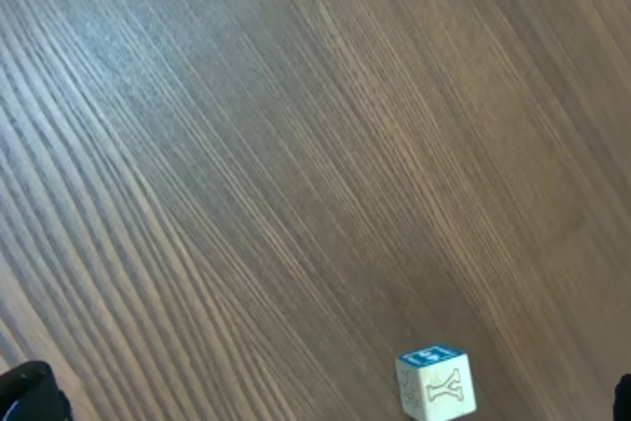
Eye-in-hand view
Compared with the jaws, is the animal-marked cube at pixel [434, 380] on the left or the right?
right
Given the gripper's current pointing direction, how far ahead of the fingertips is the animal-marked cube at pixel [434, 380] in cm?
15.3 centimetres
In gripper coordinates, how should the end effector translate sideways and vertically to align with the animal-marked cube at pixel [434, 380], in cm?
4.4 centimetres right; 14.8 centimetres down
